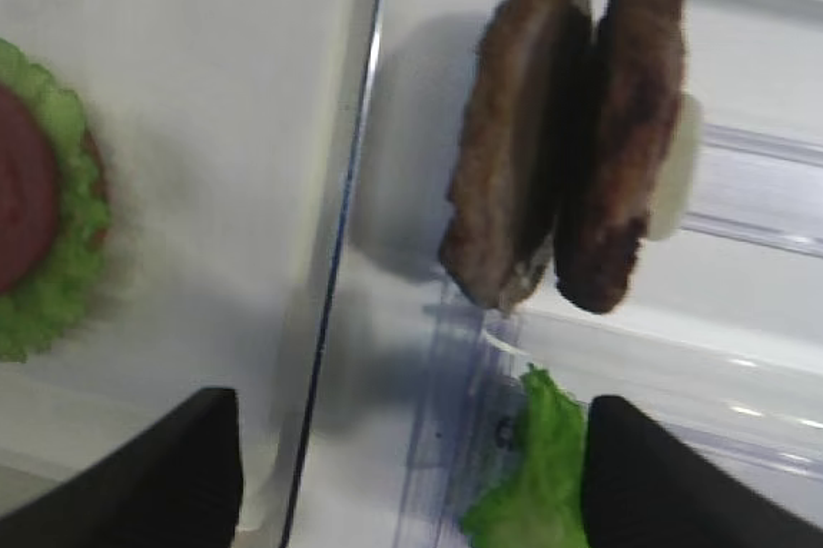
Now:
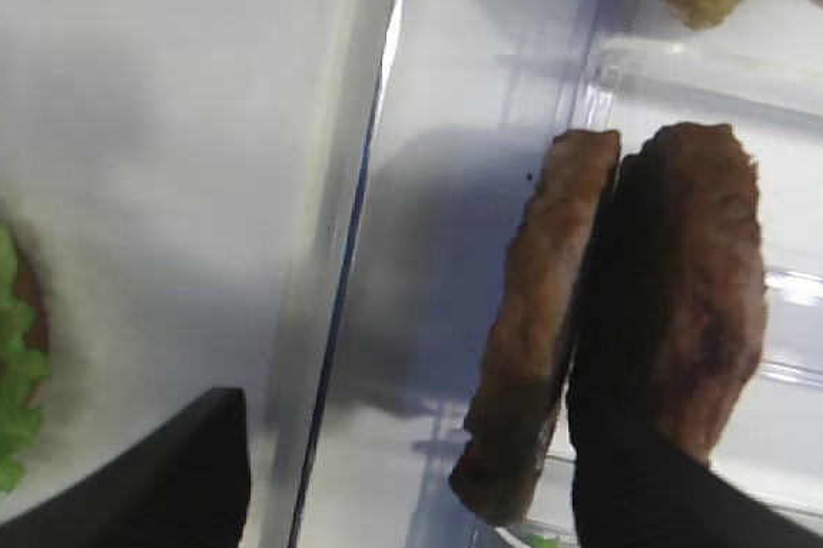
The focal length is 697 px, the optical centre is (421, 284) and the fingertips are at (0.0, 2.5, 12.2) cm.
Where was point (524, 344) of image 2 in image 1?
[490, 112]
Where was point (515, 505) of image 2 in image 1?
[493, 265]
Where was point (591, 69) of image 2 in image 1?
out of view
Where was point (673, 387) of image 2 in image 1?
[612, 141]
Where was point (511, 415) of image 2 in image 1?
[483, 179]
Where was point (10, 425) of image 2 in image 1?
[76, 267]
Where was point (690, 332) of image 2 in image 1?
[623, 91]
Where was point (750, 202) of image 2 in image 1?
out of view
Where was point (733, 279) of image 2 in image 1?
[656, 41]
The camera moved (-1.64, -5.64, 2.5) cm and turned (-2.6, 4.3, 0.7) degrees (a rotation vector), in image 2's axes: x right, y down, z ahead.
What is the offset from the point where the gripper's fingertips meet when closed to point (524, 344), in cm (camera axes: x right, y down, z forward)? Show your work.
In image 1: (490, 112)
Lens distortion: small
Corrected for the turn = (490, 112) rotated by (2.6, -4.3, -0.7) degrees = (436, 78)
Disparity in y = 78 - 344 = -266 px
Pixels from centre = 78 - 284 = -206 px
Depth = (focal length * move down - pixels from centre * move ahead) / disparity = (697 * (-5.64) - (-206) * 2.5) / (-266) = (-3931.08 - (-515)) / (-266) = -3416.08 / (-266) = 12.8 cm
Right of the camera = (x - centre x) * depth / focal length = (524 - 421) * 12.8 / 697 = 1.9 cm
Down from the camera = (y - centre y) * depth / focal length = (344 - 284) * 12.8 / 697 = 1.1 cm
Offset = (right, down, depth) - fingertips = (1.9, 1.1, 12.8) - (0.0, 2.5, 12.2) = (1.9, -1.4, 0.6) cm
Would closing now pinch that exact spot? maybe
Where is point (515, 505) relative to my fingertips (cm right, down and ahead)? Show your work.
In image 1: (493, 265)
Lens distortion: small
Corrected for the turn = (493, 265) rotated by (2.6, -4.3, -0.7) degrees = (440, 233)
Disparity in y = 233 - 505 = -272 px
Pixels from centre = 233 - 284 = -51 px
Depth = (focal length * move down - pixels from centre * move ahead) / disparity = (697 * (-5.64) - (-51) * 2.5) / (-272) = (-3931.08 - (-127.5)) / (-272) = -3803.58 / (-272) = 14.0 cm
Right of the camera = (x - centre x) * depth / focal length = (515 - 421) * 14.0 / 697 = 1.9 cm
Down from the camera = (y - centre y) * depth / focal length = (505 - 284) * 14.0 / 697 = 4.4 cm
Offset = (right, down, depth) - fingertips = (1.9, 4.4, 14.0) - (0.0, 2.5, 12.2) = (1.9, 1.9, 1.8) cm
Would closing now pinch that exact spot? no
